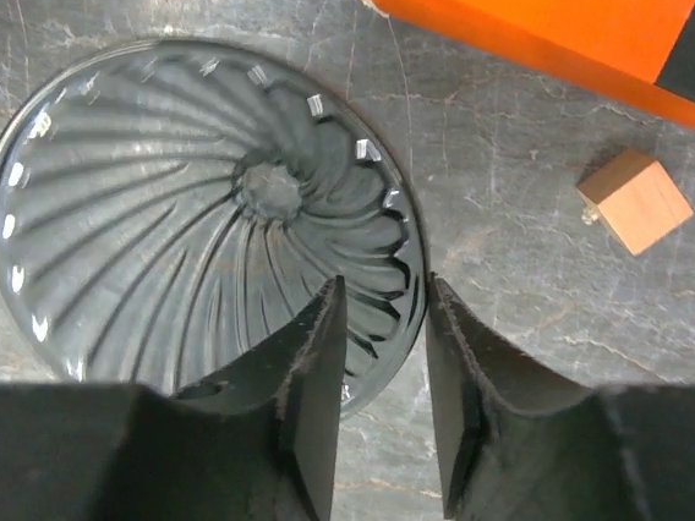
The camera is separated from the small wood cube by 182 millimeters.
The width across the small wood cube works out to 27 millimeters.
